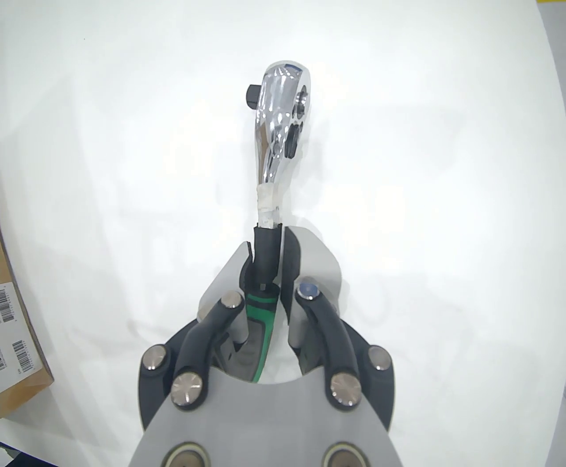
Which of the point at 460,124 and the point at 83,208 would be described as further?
the point at 83,208

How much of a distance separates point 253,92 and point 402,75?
0.09 metres

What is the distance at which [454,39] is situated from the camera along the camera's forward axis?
0.10 m

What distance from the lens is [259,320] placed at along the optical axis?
0.11 metres

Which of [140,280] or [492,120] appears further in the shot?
[140,280]

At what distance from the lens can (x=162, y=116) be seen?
14.5 centimetres

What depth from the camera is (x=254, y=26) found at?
123 millimetres

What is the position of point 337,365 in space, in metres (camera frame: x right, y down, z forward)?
(0.018, 0.038, 0.062)

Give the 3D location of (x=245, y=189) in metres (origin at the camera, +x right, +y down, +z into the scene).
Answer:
(-0.021, -0.028, 0.141)

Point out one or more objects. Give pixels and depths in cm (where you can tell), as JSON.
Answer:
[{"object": "ratchet wrench", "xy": [281, 128], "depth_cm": 9.7}, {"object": "box", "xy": [20, 327]}]

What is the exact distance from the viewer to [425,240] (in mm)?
123

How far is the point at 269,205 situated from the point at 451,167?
0.344 feet

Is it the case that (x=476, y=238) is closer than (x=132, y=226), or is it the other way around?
(x=476, y=238)

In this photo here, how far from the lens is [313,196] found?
13.2 cm

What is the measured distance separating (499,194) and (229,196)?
0.16 meters

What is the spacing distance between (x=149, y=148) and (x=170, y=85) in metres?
0.05

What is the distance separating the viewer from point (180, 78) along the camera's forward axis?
0.14 meters

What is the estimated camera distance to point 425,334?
0.13 m
